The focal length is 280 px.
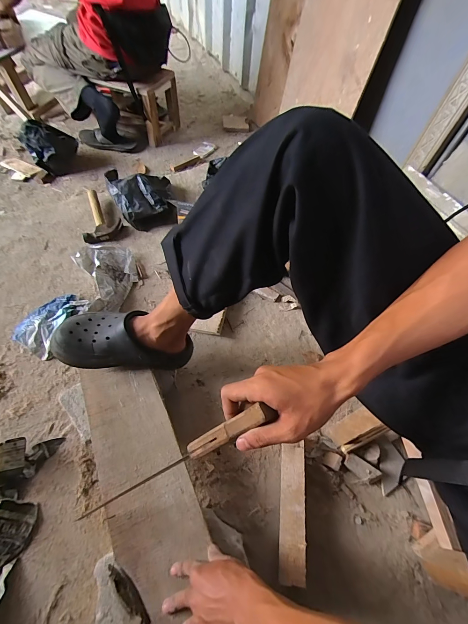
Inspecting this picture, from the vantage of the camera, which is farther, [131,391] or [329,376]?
[131,391]

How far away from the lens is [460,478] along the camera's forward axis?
296mm

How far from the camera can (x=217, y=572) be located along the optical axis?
1.210 feet

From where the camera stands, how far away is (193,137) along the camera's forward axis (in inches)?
50.37

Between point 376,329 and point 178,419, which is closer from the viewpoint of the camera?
point 376,329

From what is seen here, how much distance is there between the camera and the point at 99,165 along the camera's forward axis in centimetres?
114.8

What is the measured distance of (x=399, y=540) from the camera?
21.14 inches

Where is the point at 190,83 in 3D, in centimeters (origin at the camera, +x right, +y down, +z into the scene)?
(-25.2, -131.9, 159.9)

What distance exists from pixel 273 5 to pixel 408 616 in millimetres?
1725

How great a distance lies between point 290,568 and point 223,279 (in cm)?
50.5

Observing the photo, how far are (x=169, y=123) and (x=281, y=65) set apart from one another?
1.721 ft

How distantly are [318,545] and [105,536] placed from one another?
0.401 metres

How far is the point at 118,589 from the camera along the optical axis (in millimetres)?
427

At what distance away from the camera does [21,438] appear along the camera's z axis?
0.578 m

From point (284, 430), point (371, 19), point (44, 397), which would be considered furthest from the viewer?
point (371, 19)

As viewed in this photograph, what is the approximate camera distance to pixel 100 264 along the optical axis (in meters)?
0.787

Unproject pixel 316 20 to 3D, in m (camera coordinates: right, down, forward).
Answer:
(0.268, -0.952, 0.908)

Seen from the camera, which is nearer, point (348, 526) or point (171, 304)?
point (171, 304)

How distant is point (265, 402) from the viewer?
275 millimetres

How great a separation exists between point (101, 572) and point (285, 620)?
1.162ft

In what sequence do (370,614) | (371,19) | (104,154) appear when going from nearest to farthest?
1. (370,614)
2. (371,19)
3. (104,154)

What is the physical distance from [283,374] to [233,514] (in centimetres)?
42.0

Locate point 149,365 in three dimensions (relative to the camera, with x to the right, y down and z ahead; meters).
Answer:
(-0.177, 0.111, 0.582)
